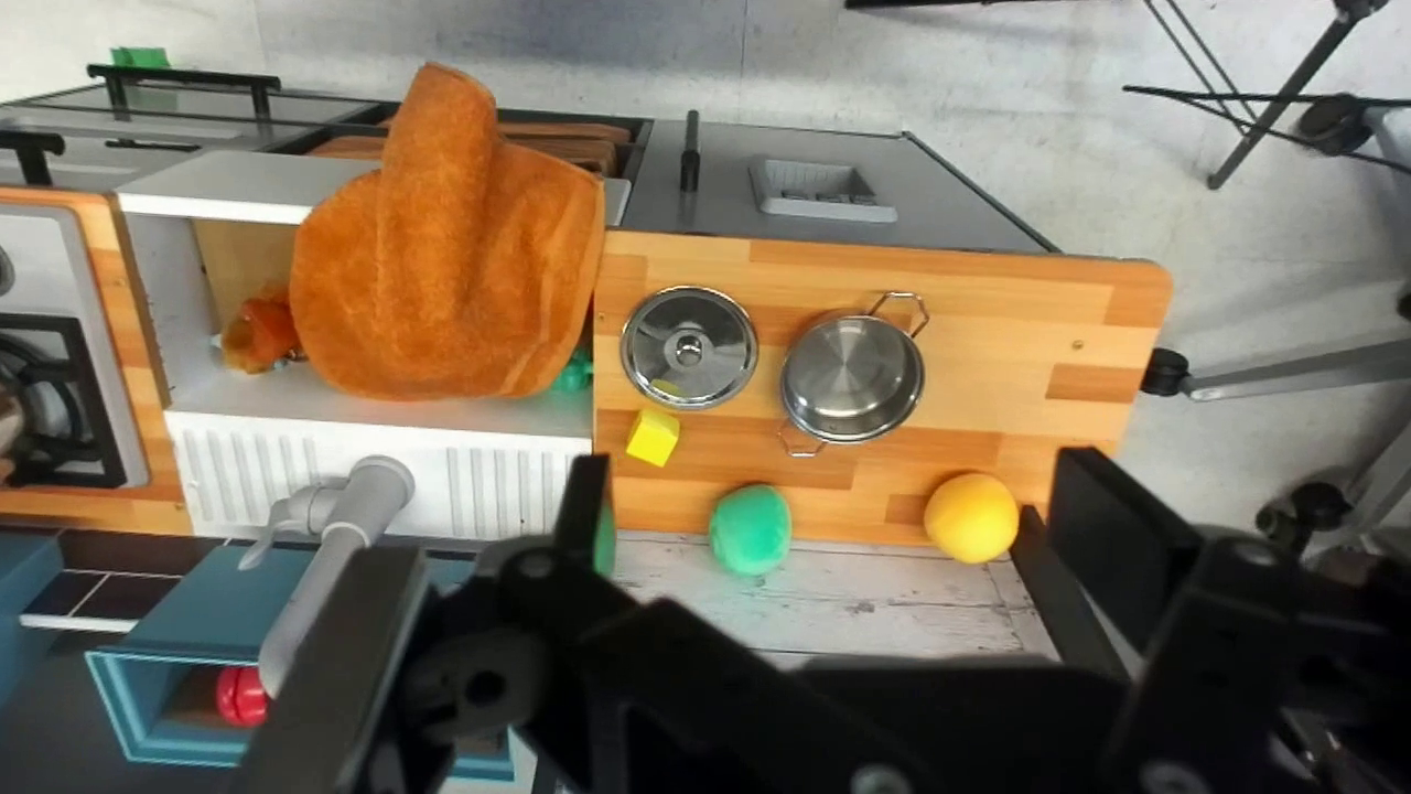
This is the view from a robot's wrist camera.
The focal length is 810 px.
Would someone who claims the orange towel located at <441, 255> lies right of the image centre be mistaken?
Answer: Yes.
Measuring sideways from the orange towel located at <441, 255>, which edge of the frame, left or right, could a ruler reach in the shortest distance?
Answer: Left.
